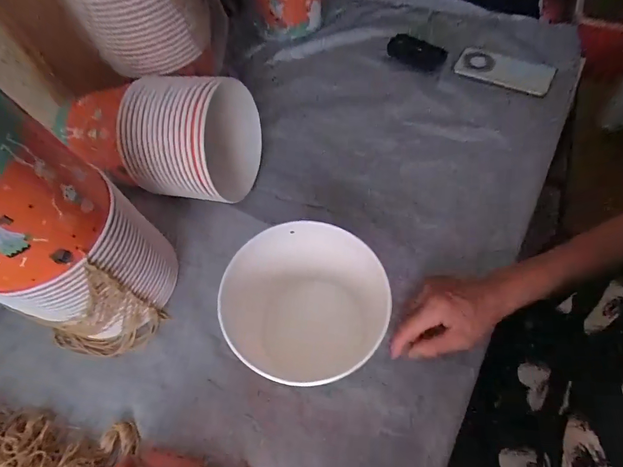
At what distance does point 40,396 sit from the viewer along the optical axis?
45.1 centimetres

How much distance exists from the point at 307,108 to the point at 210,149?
188 millimetres

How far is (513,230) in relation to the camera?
20.20 inches

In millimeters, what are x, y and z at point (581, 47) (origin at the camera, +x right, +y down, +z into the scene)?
(520, -359, 694)

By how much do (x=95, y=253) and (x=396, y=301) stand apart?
1.157 feet

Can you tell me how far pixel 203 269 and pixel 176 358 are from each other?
12.4 centimetres

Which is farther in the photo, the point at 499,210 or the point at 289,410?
the point at 499,210

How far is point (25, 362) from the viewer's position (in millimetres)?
473

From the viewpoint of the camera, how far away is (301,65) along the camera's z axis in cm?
69.3

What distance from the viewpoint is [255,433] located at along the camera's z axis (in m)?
0.412

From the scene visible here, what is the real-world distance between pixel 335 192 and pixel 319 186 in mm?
27

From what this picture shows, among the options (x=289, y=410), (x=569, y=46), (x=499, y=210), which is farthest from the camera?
(x=569, y=46)

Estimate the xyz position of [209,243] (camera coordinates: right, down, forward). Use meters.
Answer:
(-0.152, 0.015, 0.540)

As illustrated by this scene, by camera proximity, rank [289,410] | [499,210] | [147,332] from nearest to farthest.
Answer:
[289,410] → [147,332] → [499,210]

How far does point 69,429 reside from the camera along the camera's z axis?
0.428 metres

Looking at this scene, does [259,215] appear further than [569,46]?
No

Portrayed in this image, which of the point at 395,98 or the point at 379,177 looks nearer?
the point at 379,177

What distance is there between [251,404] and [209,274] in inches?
7.30

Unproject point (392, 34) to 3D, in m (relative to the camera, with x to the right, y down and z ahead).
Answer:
(0.168, -0.413, 0.747)

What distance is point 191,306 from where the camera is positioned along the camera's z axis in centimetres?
49.5

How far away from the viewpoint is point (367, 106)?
64.8cm

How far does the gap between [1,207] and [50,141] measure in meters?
0.082

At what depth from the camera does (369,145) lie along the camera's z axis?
1.965 feet
